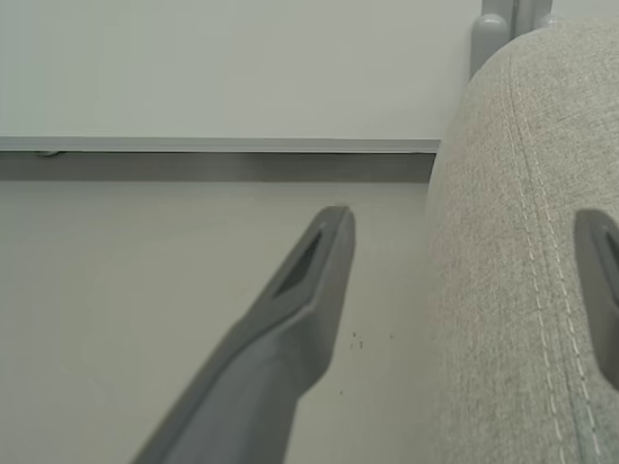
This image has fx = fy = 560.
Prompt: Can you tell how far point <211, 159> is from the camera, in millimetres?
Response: about 813 mm

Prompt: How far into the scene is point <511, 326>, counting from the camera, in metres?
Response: about 0.162 m

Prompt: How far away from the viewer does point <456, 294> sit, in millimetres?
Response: about 206 mm

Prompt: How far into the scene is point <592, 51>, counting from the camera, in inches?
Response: about 9.2 in

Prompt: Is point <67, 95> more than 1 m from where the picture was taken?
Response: no

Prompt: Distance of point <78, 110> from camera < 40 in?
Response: yes

